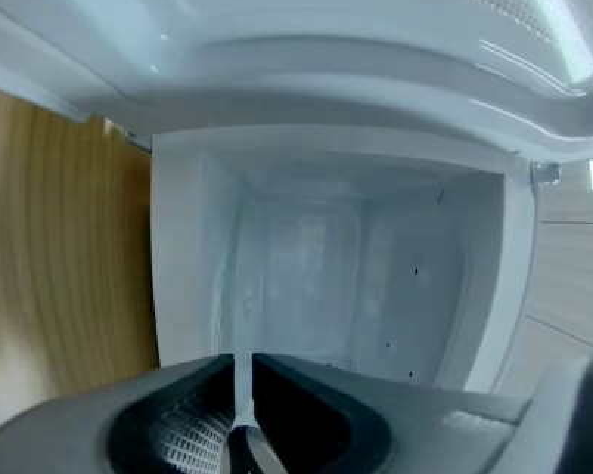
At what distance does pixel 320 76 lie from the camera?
0.062 metres

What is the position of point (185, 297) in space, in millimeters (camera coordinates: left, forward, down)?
(56, 101, 31)

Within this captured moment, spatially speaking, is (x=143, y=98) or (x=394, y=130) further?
(x=394, y=130)

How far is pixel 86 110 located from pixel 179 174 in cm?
5.0

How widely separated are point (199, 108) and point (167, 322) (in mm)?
105

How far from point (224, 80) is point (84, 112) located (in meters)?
0.054

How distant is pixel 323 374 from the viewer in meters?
0.079

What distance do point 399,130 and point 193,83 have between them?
0.285 ft

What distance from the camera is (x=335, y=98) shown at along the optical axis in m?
0.073

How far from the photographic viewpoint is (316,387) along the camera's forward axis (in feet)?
0.228

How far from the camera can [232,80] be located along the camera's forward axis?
0.193 ft

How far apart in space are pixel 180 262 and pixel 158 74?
8.2 cm

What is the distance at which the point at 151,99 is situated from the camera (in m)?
0.058

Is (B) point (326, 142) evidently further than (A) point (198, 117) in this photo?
Yes

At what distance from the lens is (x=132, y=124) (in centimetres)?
7.0

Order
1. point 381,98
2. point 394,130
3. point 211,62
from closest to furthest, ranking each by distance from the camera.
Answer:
1. point 211,62
2. point 381,98
3. point 394,130

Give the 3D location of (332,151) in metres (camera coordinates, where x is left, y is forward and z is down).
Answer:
(-0.019, 0.112, -0.043)

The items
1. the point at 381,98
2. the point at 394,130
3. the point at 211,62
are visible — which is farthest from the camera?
the point at 394,130

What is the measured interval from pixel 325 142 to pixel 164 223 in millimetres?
86

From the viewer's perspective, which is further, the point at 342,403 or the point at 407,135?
the point at 407,135

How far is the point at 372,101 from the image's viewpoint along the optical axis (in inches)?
2.94

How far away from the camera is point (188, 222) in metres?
0.099

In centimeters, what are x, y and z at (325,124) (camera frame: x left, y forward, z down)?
(-1.4, 9.4, -4.8)
